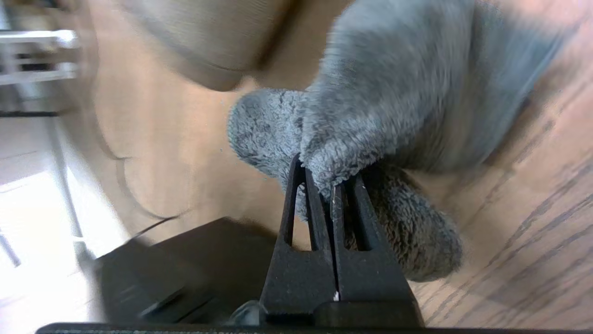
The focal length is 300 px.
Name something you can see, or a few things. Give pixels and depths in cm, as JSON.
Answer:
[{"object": "cloth", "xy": [370, 116], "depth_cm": 11.6}, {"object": "floor", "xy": [533, 223], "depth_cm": 22.2}]

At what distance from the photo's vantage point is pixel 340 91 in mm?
116

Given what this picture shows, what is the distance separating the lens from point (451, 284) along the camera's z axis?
29.0 cm

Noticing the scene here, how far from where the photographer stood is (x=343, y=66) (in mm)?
116

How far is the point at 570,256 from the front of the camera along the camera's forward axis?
0.692 ft

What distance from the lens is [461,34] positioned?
0.411ft

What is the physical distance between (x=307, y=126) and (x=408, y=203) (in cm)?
5.4

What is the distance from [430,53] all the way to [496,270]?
220 millimetres

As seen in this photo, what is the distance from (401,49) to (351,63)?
0.021 meters

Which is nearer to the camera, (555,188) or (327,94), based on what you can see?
(327,94)

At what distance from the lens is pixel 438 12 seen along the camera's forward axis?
12.2 cm

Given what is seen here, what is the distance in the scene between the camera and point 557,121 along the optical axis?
193 millimetres

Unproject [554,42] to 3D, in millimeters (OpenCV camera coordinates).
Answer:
(158, -80, 179)

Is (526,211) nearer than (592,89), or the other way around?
(592,89)

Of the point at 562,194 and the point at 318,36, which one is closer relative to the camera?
the point at 562,194

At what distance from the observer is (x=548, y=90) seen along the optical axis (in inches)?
7.49

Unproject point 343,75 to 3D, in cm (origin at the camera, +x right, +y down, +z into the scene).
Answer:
(1.8, -3.8, 11.6)

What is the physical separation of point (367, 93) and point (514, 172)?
17.3 centimetres
